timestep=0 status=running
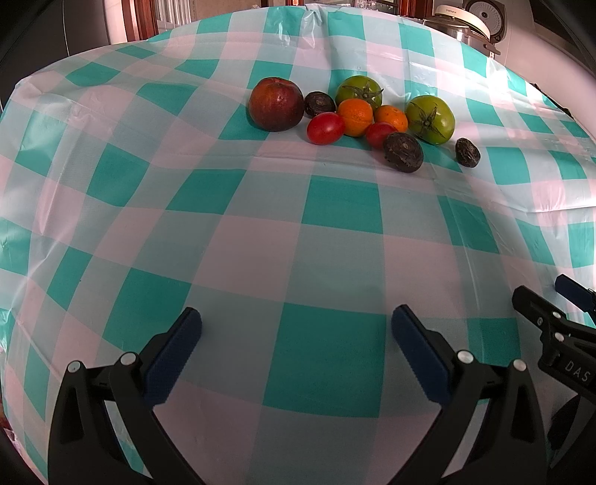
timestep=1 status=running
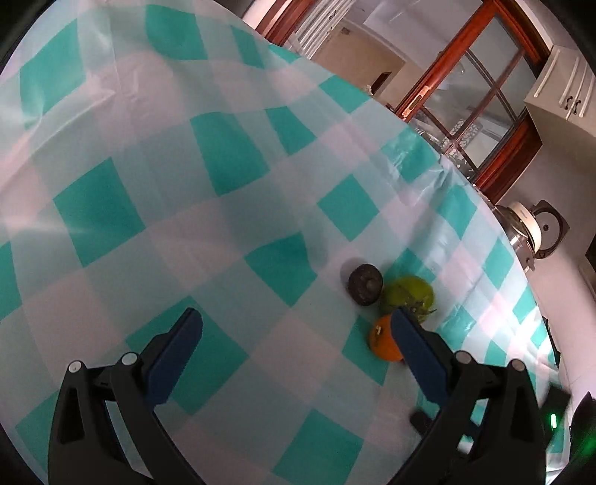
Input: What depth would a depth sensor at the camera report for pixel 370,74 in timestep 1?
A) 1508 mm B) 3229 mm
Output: B
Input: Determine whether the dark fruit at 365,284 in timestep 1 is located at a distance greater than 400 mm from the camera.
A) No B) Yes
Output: A
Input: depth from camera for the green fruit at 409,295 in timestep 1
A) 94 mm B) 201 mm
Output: B
